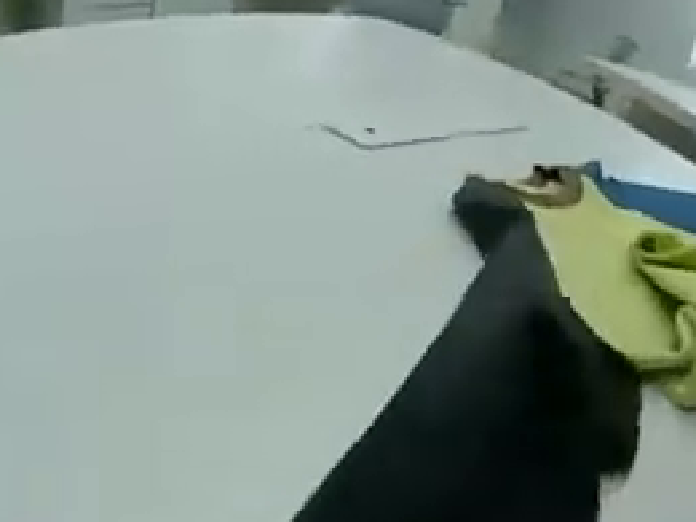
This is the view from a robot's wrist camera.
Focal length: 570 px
Are the camera and point (244, 467) separated by more than 100 millimetres?
Answer: yes
Q: distance between point (143, 167) and point (654, 501)? No need to be exact. Write numbers in words.
Answer: three hundred fifty-three millimetres
If you measured straight from point (244, 467) to point (670, 215) with a ruler, what would you get? No need to be exact. Write numbers in words.
Answer: five hundred fifty-five millimetres
